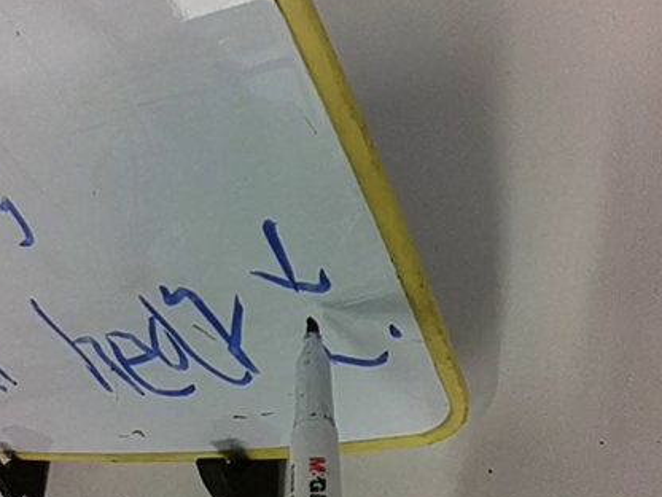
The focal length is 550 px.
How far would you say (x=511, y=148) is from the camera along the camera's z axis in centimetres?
23.4

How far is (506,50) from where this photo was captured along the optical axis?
0.26 m

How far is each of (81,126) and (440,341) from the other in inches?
4.39

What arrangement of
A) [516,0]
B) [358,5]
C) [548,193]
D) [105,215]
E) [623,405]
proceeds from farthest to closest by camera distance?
1. [358,5]
2. [516,0]
3. [548,193]
4. [623,405]
5. [105,215]

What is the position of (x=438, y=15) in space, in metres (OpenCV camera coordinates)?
(0.062, -0.135, 0.295)

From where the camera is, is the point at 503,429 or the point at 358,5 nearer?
the point at 503,429

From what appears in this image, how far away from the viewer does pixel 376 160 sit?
12.2cm

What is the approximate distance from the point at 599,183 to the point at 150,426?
0.675 feet

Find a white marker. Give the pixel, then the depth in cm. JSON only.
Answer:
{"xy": [314, 440], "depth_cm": 10.6}

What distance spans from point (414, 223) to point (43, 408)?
18.4 centimetres

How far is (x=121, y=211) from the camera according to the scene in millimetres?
142

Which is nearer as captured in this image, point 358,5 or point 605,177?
point 605,177

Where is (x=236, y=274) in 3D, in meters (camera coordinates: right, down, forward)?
(-0.026, 0.007, 0.147)

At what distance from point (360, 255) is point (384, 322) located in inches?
0.89

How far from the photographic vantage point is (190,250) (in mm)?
146

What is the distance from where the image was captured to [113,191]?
0.14 metres

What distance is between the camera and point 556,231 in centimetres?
20.8

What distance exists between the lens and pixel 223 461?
193 millimetres
